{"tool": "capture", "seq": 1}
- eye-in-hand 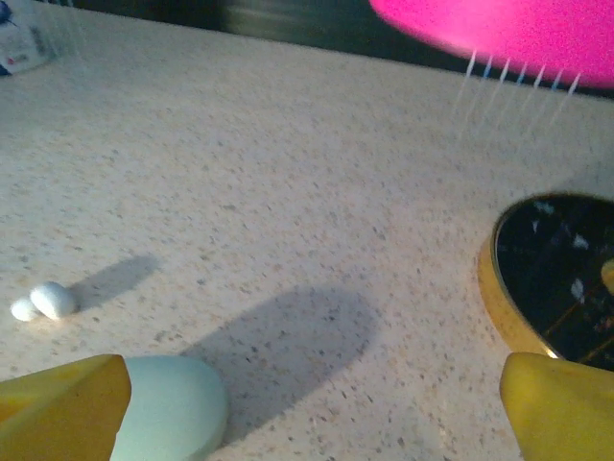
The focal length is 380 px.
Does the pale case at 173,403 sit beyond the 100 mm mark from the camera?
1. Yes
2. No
1. Yes
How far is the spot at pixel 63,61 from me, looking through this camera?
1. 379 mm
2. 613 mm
1. 379 mm
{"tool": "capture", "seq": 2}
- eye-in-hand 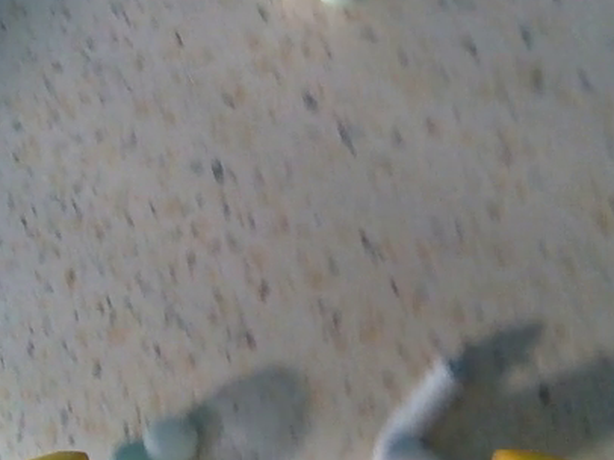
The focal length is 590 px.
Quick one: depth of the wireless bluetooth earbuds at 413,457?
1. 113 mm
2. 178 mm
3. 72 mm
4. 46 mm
1. 113 mm
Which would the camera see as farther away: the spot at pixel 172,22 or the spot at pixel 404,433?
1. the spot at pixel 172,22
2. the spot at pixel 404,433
1. the spot at pixel 172,22
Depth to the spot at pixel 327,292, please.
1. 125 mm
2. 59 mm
1. 125 mm
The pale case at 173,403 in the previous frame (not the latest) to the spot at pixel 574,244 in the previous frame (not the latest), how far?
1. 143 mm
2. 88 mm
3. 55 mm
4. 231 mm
4. 231 mm
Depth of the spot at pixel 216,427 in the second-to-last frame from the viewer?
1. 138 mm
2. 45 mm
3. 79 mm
1. 138 mm
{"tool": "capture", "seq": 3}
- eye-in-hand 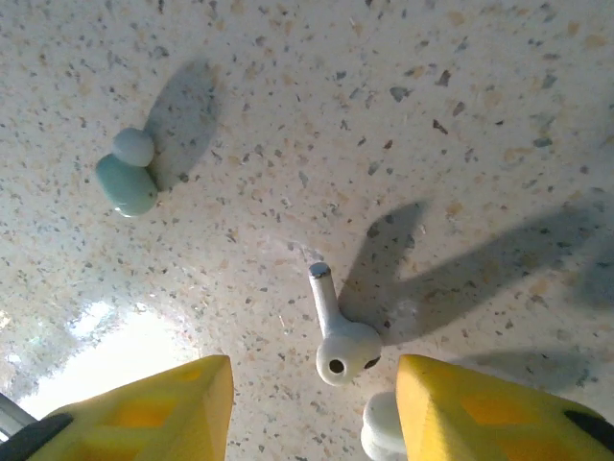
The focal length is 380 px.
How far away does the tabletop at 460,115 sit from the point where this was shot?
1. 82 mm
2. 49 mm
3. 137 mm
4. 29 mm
1. 82 mm
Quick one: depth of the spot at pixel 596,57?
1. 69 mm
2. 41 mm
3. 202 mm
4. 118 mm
1. 69 mm
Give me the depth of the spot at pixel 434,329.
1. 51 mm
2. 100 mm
2. 100 mm
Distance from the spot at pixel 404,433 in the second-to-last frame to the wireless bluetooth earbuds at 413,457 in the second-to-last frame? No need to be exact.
5 mm
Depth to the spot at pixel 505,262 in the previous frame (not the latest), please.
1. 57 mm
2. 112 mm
2. 112 mm
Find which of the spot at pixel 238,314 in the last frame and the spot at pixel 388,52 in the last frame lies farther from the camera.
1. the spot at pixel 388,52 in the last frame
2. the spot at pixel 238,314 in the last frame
2. the spot at pixel 238,314 in the last frame
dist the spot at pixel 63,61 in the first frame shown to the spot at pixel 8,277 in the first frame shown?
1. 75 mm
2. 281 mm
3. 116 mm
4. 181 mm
2. 281 mm
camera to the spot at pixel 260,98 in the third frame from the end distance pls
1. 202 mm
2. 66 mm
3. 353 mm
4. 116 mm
3. 353 mm
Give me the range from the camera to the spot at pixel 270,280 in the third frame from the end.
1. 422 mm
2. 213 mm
2. 213 mm
